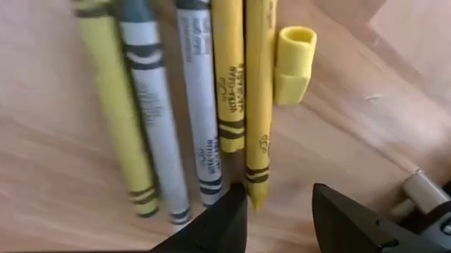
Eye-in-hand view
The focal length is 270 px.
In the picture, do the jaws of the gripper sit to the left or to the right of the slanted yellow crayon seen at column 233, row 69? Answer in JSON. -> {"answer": "right"}
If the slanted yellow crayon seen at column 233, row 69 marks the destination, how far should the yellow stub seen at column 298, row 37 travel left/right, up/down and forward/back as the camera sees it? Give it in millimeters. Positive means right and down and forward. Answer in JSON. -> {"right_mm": -19, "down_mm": 9, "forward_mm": 1}
